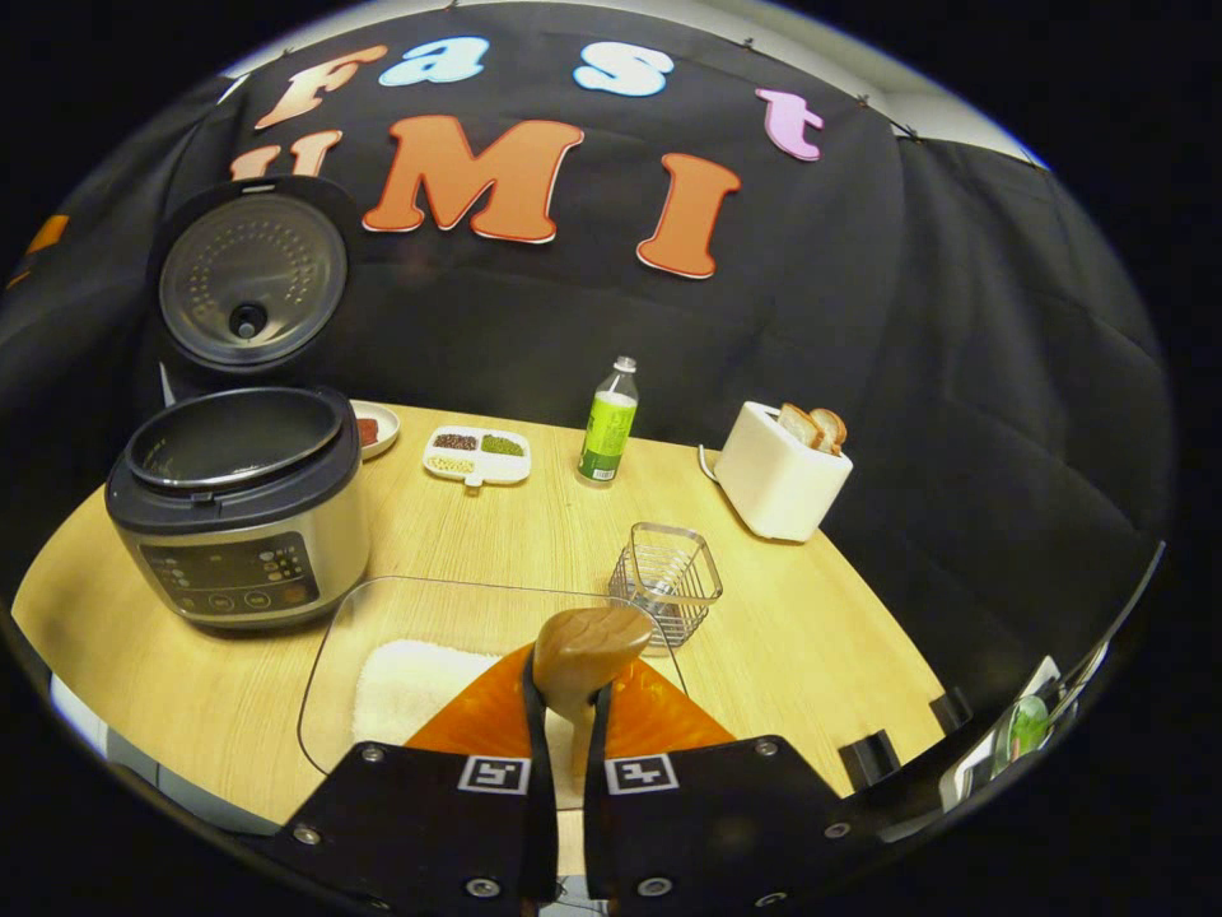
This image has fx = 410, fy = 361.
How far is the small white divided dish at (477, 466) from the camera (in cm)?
61.7
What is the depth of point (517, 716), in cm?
9.1
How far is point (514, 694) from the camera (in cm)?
10.3
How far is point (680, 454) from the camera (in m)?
0.77
